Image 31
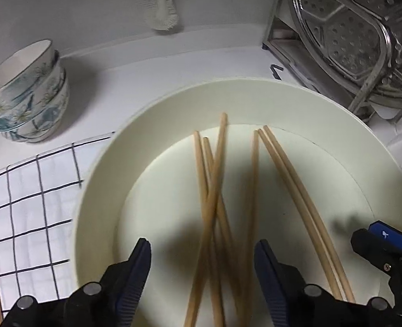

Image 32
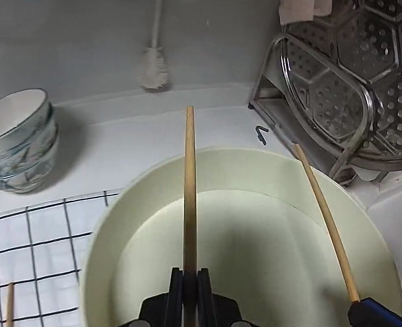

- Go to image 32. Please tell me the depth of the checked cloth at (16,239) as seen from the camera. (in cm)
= 22.9
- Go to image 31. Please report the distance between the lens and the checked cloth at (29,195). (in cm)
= 21.1
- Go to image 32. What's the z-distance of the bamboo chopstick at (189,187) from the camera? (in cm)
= 15.2
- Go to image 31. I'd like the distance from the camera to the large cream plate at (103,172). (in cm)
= 15.8
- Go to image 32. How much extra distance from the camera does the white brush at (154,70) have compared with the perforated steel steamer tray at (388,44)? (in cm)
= 12.5
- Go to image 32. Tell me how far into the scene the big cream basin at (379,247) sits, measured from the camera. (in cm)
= 22.5
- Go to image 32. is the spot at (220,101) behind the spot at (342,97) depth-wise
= yes
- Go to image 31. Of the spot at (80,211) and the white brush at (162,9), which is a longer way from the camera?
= white brush at (162,9)
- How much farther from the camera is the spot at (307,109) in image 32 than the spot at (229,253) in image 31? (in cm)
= 19.4
